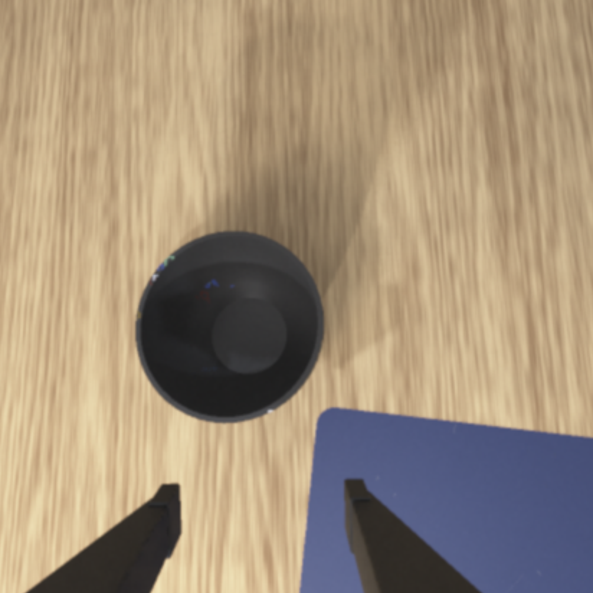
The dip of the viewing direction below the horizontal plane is 76°.
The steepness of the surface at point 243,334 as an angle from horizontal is 0°.
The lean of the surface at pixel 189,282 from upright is 24°.
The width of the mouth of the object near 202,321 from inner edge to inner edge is 9.4 centimetres.
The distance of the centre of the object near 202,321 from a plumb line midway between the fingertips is 7.9 centimetres.
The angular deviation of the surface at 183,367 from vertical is 31°.
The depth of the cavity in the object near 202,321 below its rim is 4.8 centimetres.
